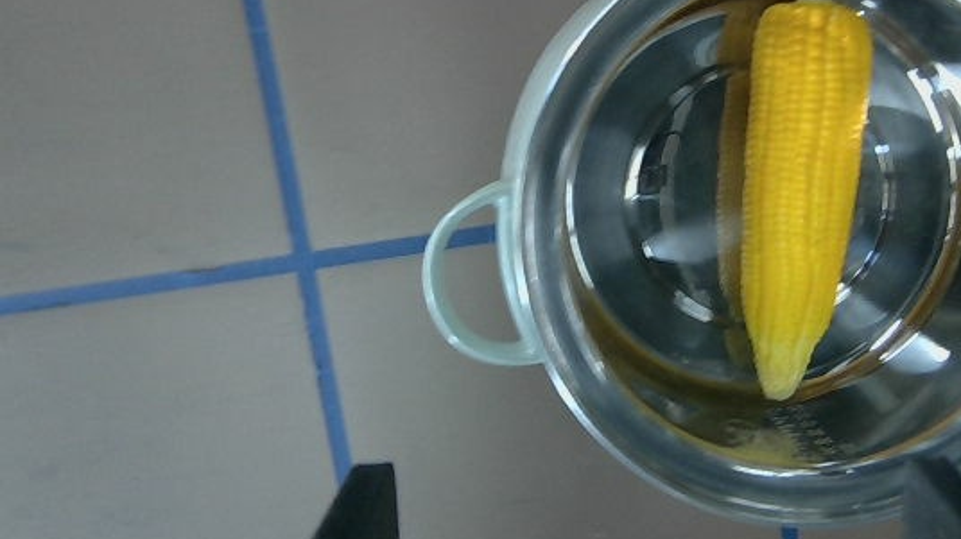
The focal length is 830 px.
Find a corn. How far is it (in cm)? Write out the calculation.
Position in the image: (811, 67)
Endpoints: (742, 194), (855, 203)
Apparent size = sqrt((855 - 742)^2 + (203 - 194)^2) = 113 px
Real size: about 4.8 cm
Depth = focal length * real size / apparent size = 830 * 4.8 / 113 = 35.3 cm
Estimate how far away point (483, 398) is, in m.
0.45
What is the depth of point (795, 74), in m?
0.35
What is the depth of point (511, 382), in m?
0.45
